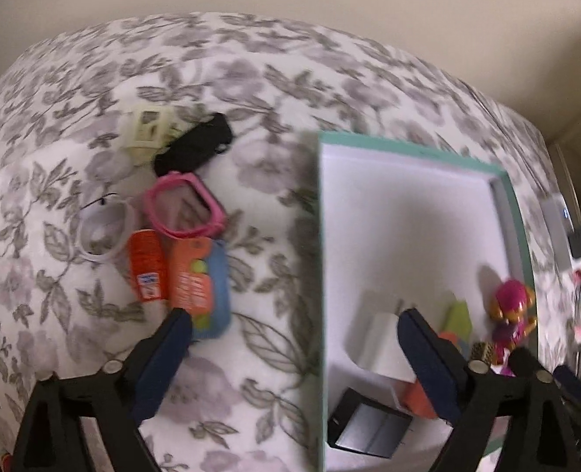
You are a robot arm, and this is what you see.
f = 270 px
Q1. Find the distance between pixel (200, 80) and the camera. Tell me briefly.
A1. The camera is 9.6 in from pixel (200, 80).

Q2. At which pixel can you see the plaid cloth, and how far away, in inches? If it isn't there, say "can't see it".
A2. can't see it

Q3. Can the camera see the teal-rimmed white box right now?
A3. Yes.

